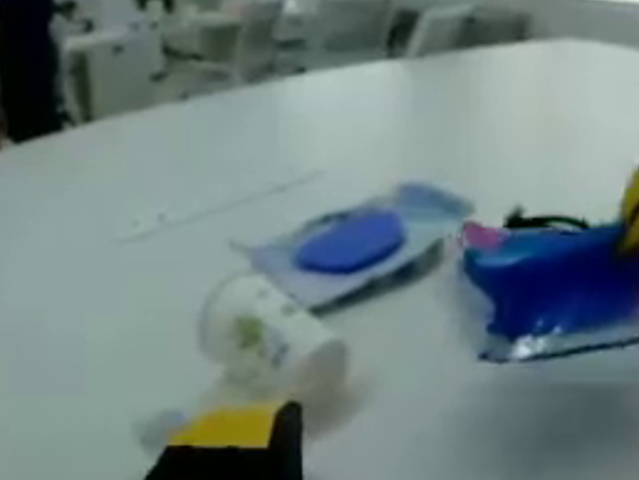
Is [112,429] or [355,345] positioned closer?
[112,429]

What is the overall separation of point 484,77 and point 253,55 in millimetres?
1939

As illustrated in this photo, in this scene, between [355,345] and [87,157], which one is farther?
[87,157]

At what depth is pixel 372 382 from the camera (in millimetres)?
342

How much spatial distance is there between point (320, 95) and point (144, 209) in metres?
0.565

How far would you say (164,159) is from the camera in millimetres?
790

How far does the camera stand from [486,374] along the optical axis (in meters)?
0.329

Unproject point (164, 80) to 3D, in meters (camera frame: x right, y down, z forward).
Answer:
(-1.000, -0.901, 3.028)

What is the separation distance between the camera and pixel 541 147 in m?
0.705

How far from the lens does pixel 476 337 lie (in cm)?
36.5

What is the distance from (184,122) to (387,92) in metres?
0.426

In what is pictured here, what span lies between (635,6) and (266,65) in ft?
6.534

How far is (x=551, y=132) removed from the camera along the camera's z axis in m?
0.767

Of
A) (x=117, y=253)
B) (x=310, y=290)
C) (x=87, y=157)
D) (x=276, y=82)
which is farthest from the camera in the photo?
(x=276, y=82)

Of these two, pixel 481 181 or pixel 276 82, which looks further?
pixel 276 82

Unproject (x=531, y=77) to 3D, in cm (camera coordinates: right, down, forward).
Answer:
(50.1, -39.7, 115.8)

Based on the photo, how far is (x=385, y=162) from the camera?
27.61 inches

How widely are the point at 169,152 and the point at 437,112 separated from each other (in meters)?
0.472

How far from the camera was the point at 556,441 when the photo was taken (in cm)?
26.8

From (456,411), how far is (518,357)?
0.082 m

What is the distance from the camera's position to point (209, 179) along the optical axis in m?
0.698

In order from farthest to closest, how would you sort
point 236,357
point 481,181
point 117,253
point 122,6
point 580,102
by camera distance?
point 122,6 > point 580,102 > point 481,181 > point 117,253 > point 236,357

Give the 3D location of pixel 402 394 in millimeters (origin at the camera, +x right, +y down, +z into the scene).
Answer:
(48, 99, 327)
